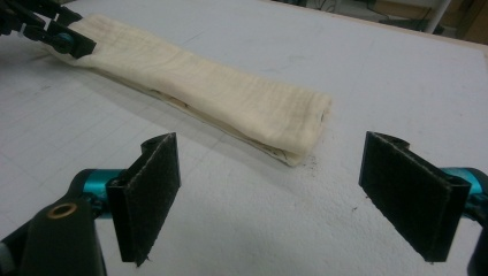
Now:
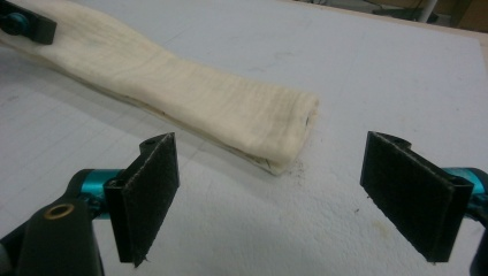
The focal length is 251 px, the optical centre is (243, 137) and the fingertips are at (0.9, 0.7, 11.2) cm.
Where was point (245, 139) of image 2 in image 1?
[264, 132]
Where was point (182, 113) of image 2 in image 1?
[206, 106]
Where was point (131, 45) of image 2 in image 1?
[157, 48]
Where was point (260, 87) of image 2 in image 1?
[277, 87]
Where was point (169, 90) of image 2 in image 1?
[193, 85]
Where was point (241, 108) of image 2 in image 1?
[259, 104]
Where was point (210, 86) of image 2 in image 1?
[230, 83]
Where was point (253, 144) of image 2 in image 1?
[272, 136]
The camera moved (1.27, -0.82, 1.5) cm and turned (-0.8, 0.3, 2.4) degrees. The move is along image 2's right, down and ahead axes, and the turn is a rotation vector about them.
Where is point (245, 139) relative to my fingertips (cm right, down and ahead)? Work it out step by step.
In image 1: (264, 132)
Lens distortion: small
Corrected for the turn = (264, 132) rotated by (0.8, -0.3, -2.4) degrees = (262, 128)
Shift in x = 262 - 245 = 17 px
Pixels from centre = 262 - 243 = 19 px
Depth = (focal length * move right - pixels from centre * move ahead) / shift = (251 * 1.27 - 19 * 1.5) / 17 = (318.77 - 28.5) / 17 = 290.27 / 17 = 17.1 cm
Right of the camera = (x - centre x) * depth / focal length = (245 - 243) * 17.1 / 251 = 0.1 cm
Down from the camera = (y - centre y) * depth / focal length = (139 - 137) * 17.1 / 251 = 0.1 cm
Offset = (right, down, depth) - fingertips = (0.1, 0.1, 17.1) - (0.9, 0.7, 11.2) = (-0.8, -0.6, 5.9) cm
Between the fingers? no
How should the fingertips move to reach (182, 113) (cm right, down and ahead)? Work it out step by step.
In image 1: (206, 106)
Lens distortion: small
Corrected for the turn = (206, 106) rotated by (0.8, -0.3, -2.4) degrees = (203, 104)
Shift in x = 203 - 182 = 21 px
Pixels from centre = 203 - 243 = -40 px
Depth = (focal length * move right - pixels from centre * move ahead) / shift = (251 * 1.27 - (-40) * 1.5) / 21 = (318.77 - (-60)) / 21 = 378.77 / 21 = 18.0 cm
Right of the camera = (x - centre x) * depth / focal length = (182 - 243) * 18.0 / 251 = -4.4 cm
Down from the camera = (y - centre y) * depth / focal length = (113 - 137) * 18.0 / 251 = -1.7 cm
Offset = (right, down, depth) - fingertips = (-4.4, -1.7, 18.0) - (0.9, 0.7, 11.2) = (-5.3, -2.4, 6.8) cm
Between the fingers? no
